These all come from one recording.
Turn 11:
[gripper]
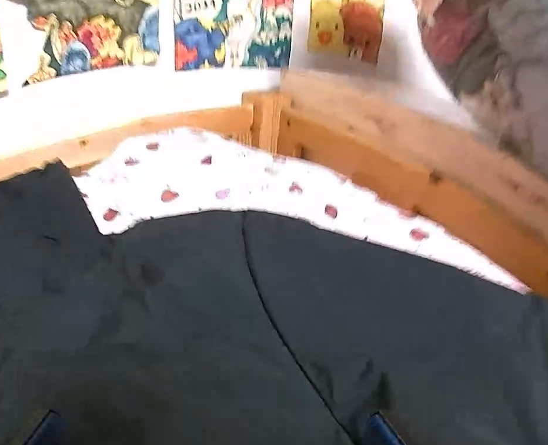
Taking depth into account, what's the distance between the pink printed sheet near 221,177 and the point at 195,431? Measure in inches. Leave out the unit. 10.6
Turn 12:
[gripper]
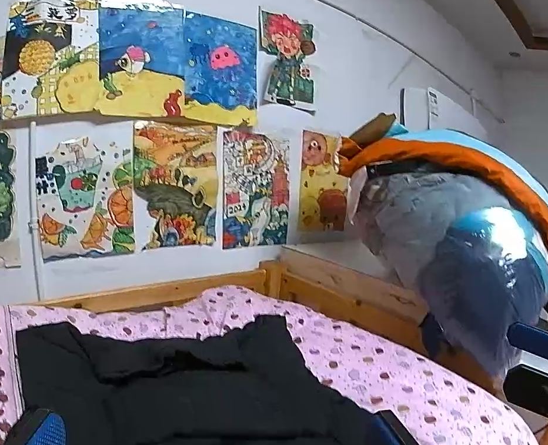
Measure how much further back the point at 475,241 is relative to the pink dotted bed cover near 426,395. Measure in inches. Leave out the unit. 3.9
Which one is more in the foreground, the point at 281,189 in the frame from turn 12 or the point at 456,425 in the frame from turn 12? point at 456,425 in the frame from turn 12
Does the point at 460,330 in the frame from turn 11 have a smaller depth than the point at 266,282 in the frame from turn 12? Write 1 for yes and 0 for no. 1
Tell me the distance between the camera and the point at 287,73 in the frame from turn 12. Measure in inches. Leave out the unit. 46.6
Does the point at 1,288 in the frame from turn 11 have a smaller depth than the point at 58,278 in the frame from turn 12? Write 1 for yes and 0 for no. 1
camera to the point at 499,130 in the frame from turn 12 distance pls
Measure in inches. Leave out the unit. 98.6
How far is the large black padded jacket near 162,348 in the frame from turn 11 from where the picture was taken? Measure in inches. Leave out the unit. 6.9
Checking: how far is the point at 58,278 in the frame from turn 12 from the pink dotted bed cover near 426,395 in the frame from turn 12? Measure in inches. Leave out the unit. 34.9
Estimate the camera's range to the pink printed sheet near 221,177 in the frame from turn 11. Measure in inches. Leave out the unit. 14.6
